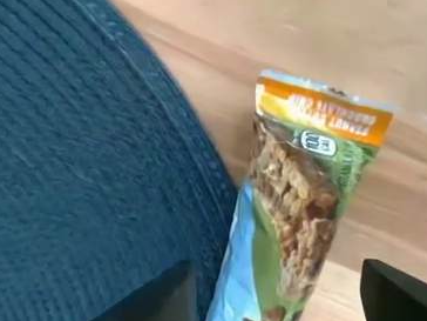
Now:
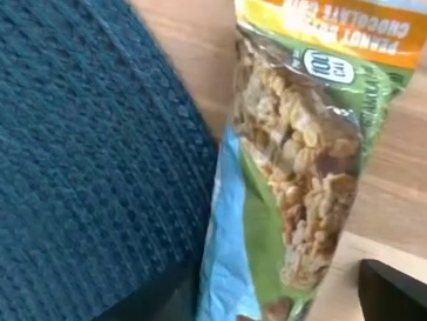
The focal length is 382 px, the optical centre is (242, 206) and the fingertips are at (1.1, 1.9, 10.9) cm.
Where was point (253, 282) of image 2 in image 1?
[256, 293]
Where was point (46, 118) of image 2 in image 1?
[113, 163]
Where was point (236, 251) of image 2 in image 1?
[245, 269]
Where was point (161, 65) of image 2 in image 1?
[200, 132]
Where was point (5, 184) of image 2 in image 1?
[77, 209]
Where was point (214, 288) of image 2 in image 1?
[227, 296]
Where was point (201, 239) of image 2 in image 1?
[219, 259]
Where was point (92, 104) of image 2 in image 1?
[147, 155]
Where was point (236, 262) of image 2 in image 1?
[244, 278]
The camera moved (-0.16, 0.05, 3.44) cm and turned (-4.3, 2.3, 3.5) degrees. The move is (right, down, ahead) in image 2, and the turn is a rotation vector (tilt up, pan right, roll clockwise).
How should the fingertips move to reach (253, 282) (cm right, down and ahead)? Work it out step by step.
Match in image 1: (256, 293)
Lens distortion: small, but the parallax is too slight for a reliable depth
Depth ≈ 9.1 cm
Right of the camera = (x − centre x) × depth / focal length = (253 − 242) × 9.1 / 382 = 0.3 cm
Down from the camera = (y − centre y) × depth / focal length = (282 − 206) × 9.1 / 382 = 1.8 cm
Offset = (right, down, depth) − fingertips = (0.3, 1.8, 9.1) − (1.1, 1.9, 10.9) = (-0.8, -0.1, -1.8) cm
Would the fingertips close on that exact spot? yes
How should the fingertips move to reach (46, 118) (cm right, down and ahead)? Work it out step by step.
Match in image 1: (113, 163)
Lens distortion: small
With the camera's turn undone = (113, 163) rotated by (4.3, -2.3, -3.5) degrees = (91, 142)
Shift in x = 91 − 46 = 45 px
Pixels from centre = 91 − 242 = -151 px
Depth = (focal length × move right − pixels from centre × move ahead) / shift = (382 × (-0.16) − (-151) × 3.44) / 45 = (-61.12 − (-519.44)) / 45 = 458.32 / 45 = 10.2 cm
Right of the camera = (x − centre x) × depth / focal length = (46 − 242) × 10.2 / 382 = -5.2 cm
Down from the camera = (y − centre y) × depth / focal length = (118 − 206) × 10.2 / 382 = -2.3 cm
Offset = (right, down, depth) − fingertips = (-5.2, -2.3, 10.2) − (1.1, 1.9, 10.9) = (-6.3, -4.2, -0.7) cm
Would the fingertips close on that exact spot? no
